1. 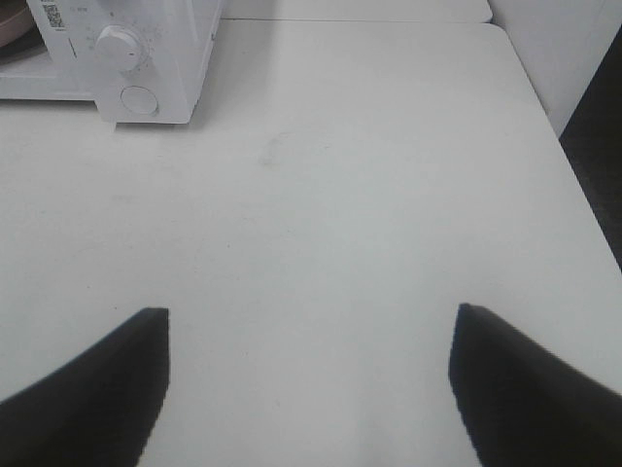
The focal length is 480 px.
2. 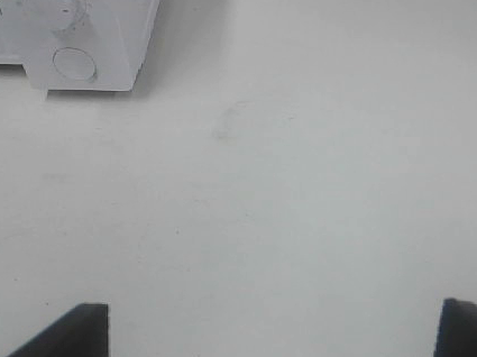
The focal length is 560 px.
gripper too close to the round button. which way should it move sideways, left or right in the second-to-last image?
right
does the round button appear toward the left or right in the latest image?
left
